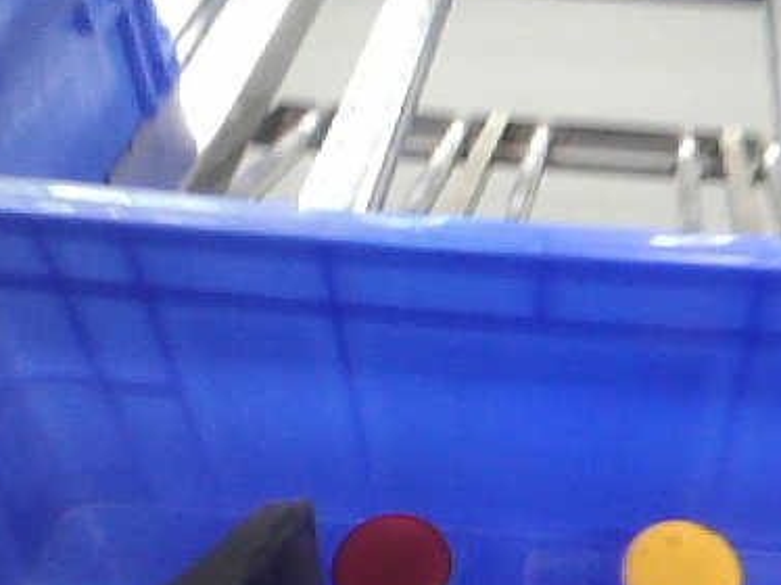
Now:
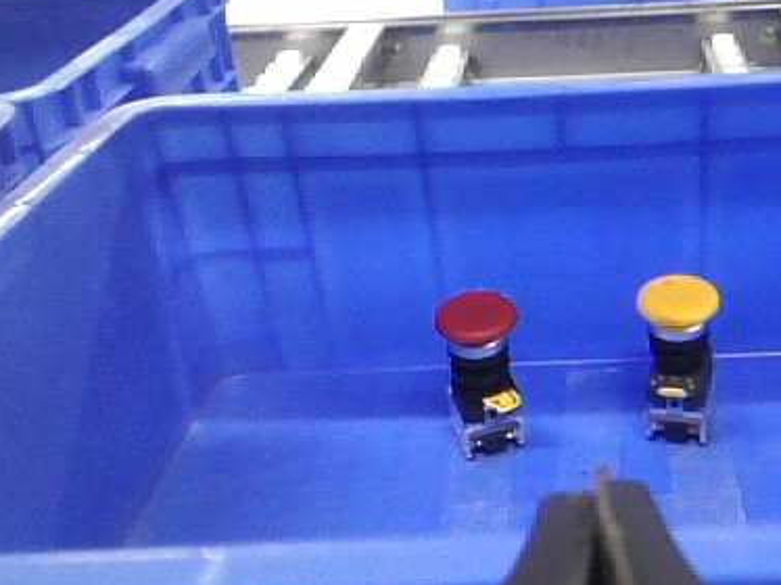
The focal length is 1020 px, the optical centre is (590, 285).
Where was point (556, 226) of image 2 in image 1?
[525, 399]
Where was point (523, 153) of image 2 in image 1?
[482, 317]
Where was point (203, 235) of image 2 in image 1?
[24, 355]
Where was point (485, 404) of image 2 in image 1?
out of view
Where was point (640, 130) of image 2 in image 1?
[658, 309]
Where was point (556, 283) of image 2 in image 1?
[521, 455]
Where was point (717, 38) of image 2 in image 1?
out of view
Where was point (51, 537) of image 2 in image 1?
out of view
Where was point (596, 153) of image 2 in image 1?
[590, 328]
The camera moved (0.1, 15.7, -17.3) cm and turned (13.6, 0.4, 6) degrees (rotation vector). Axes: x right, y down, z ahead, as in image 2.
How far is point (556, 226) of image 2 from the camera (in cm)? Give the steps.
Match in image 1: (525, 399)
Lens distortion: small
Without the rotation = (525, 399) rotated by (-13.6, -0.4, -6) degrees = (540, 663)
Shift in y = 663 - 226 = 437 px
Pixels from centre = 663 - 285 = 378 px
Depth = (focal length × move down - pixels from centre × move ahead) / shift = (1020 × 15.7 - 378 × (-17.3)) / 437 = (16014 - (-6539.4)) / 437 = 22553.4 / 437 = 51.6 cm
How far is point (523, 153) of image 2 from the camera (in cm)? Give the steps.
Match in image 1: (482, 317)
Lens distortion: small
Without the rotation = (482, 317) rotated by (-13.6, -0.4, -6) degrees = (488, 578)
Shift in y = 578 - 153 = 425 px
Pixels from centre = 578 - 285 = 293 px
Depth = (focal length × move down - pixels from centre × move ahead) / shift = (1020 × 15.7 - 293 × (-17.3)) / 425 = (16014 - (-5068.9)) / 425 = 21082.9 / 425 = 49.6 cm
